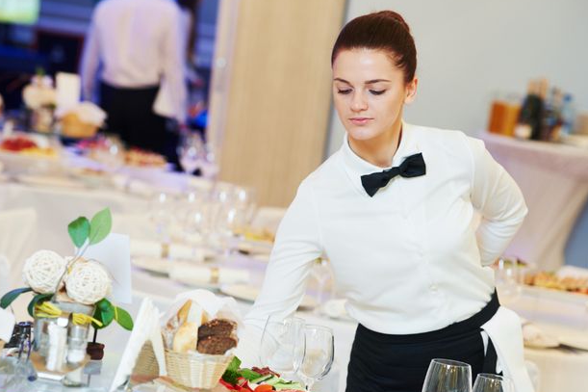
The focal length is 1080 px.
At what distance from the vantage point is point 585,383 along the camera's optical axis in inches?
129

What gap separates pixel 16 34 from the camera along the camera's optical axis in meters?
12.2

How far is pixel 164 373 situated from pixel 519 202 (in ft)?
4.05

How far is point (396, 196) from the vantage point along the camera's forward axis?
246cm

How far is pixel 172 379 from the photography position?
1.92 m

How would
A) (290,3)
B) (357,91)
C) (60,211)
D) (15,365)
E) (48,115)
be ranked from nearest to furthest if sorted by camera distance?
1. (15,365)
2. (357,91)
3. (60,211)
4. (48,115)
5. (290,3)

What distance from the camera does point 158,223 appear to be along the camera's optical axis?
407cm

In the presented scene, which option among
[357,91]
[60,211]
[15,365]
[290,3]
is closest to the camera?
[15,365]

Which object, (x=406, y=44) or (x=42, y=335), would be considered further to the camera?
(x=406, y=44)

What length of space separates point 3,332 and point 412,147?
1075 mm

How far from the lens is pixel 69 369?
6.25 feet

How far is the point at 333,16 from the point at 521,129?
1497 millimetres

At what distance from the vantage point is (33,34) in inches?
482

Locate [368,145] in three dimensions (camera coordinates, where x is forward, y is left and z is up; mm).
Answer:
(2471, -170, 115)

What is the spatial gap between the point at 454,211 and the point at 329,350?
54cm

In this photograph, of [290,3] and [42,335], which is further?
[290,3]

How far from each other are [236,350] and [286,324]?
0.17m

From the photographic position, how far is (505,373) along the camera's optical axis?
2540mm

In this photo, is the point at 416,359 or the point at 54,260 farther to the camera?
the point at 416,359

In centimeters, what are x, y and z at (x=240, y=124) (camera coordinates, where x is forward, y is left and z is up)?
(753, 38, 50)

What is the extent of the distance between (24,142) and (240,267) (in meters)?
2.26

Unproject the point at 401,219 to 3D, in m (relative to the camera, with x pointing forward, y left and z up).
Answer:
(2.45, -0.25, -0.05)

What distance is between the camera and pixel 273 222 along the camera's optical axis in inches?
209
